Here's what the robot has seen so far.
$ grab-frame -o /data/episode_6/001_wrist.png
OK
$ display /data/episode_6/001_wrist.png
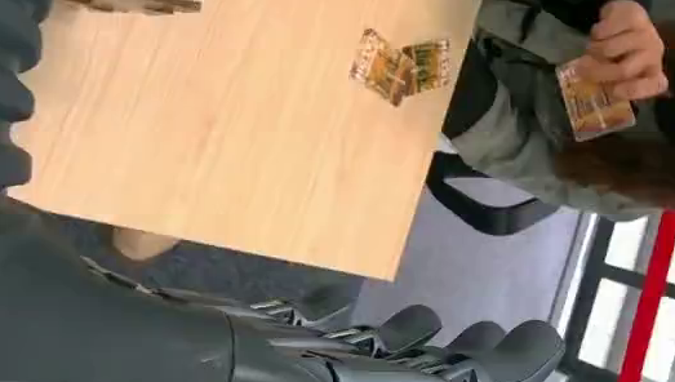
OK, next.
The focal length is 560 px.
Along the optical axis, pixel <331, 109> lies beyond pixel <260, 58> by 0.072 metres.
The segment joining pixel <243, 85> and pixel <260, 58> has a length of 0.027 metres.
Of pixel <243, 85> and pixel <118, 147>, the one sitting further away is pixel <243, 85>.
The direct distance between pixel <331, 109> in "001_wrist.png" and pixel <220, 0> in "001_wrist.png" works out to 0.152 metres.
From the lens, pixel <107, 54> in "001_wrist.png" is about 0.374 metres away.
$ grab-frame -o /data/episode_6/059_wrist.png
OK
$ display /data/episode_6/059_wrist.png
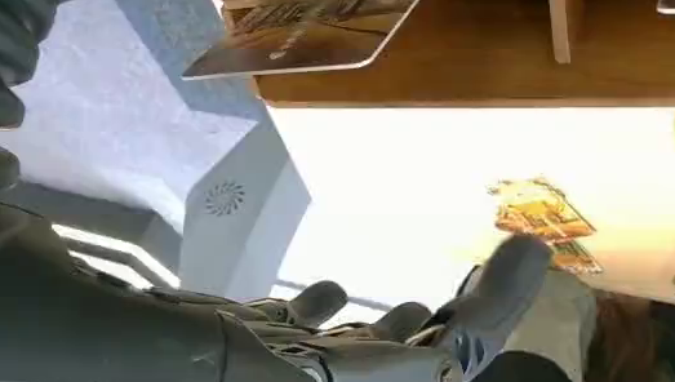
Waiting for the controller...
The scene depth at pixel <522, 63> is 0.146 metres.
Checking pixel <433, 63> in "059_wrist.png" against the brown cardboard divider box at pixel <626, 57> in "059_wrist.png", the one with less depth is the brown cardboard divider box at pixel <626, 57> in "059_wrist.png".
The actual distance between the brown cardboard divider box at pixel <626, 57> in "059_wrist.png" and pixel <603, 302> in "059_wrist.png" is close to 0.511 metres.
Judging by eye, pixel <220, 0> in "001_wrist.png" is 0.423 metres from the camera.
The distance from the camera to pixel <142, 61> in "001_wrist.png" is 0.392 metres.
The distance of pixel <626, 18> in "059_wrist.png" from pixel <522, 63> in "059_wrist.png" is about 0.031 metres.
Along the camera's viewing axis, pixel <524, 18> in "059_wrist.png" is 0.158 metres out.
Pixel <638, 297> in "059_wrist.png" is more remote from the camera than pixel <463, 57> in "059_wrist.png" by 0.404 metres.
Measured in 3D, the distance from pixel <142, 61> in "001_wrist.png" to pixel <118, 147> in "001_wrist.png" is 0.061 metres.
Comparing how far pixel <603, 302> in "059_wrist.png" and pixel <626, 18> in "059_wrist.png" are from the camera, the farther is pixel <603, 302> in "059_wrist.png".
